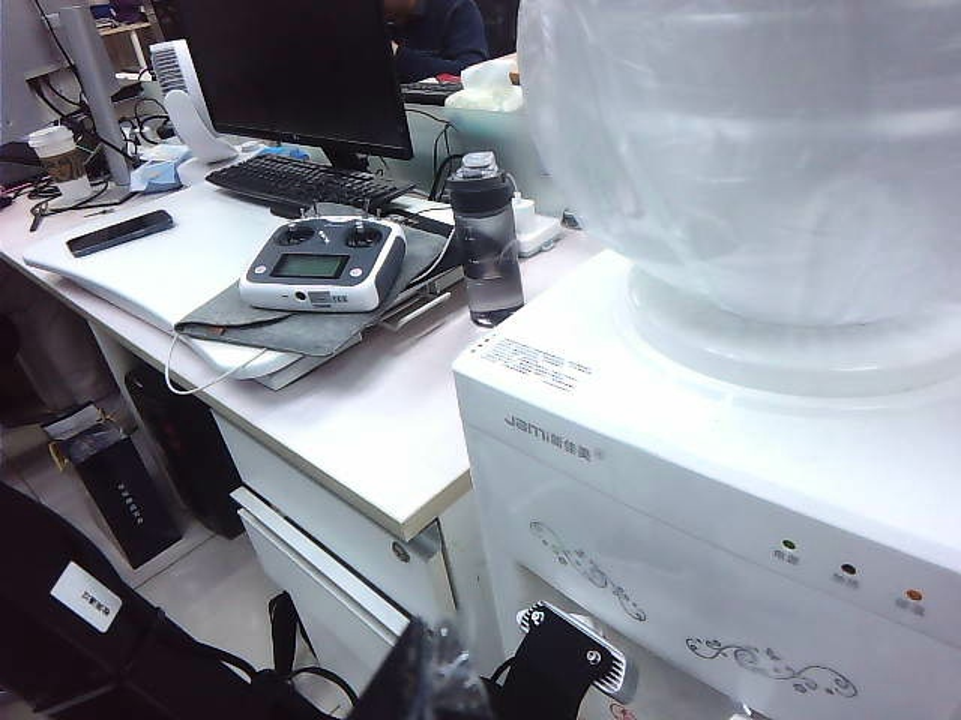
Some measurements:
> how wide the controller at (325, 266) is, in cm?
17.3 centimetres or so.
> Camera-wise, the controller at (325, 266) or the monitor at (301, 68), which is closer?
The closer one is the controller.
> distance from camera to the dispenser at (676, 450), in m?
About 0.318 metres.
